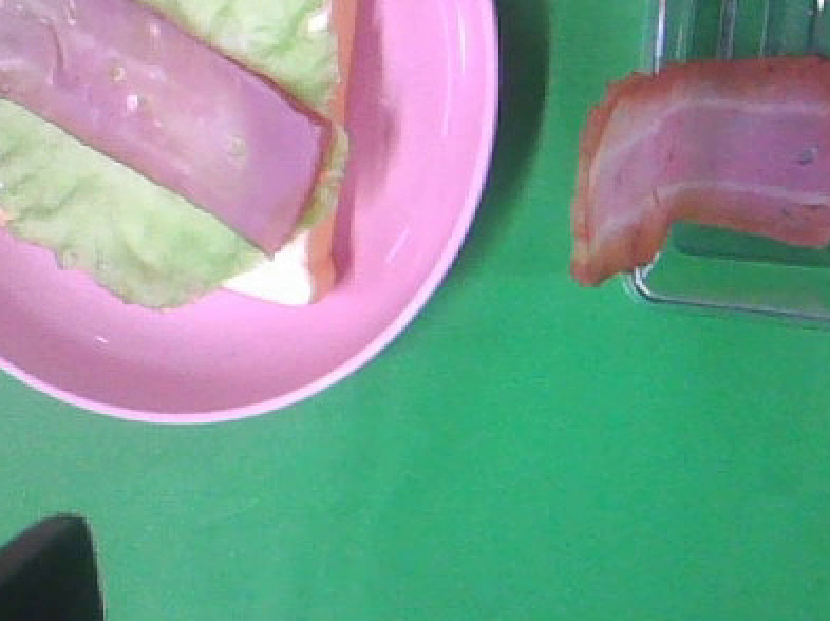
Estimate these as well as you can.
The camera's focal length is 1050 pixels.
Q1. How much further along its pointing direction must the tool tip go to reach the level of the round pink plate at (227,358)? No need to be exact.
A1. Approximately 20cm

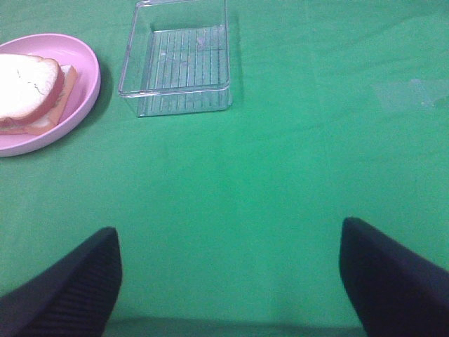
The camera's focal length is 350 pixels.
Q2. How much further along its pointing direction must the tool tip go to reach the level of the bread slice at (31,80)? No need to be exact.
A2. Approximately 35cm

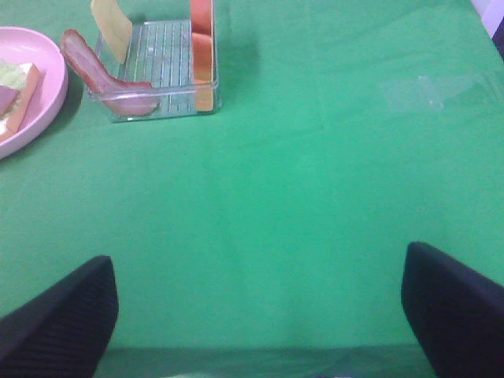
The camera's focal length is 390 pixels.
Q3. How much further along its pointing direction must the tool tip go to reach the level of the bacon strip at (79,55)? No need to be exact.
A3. Approximately 30cm

